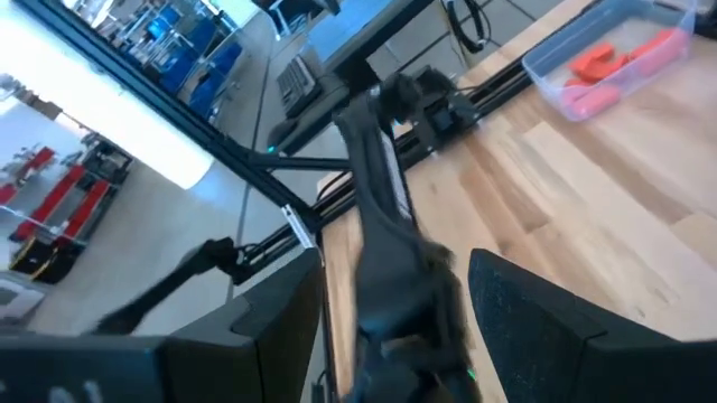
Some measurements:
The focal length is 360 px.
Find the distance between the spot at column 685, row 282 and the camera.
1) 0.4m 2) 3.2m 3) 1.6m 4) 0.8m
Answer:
1)
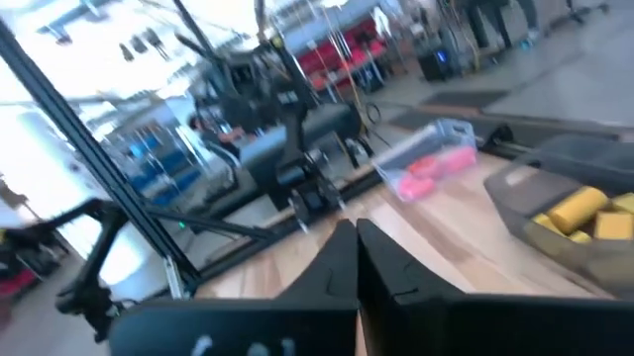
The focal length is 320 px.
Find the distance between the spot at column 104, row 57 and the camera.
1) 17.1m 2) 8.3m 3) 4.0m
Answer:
3)
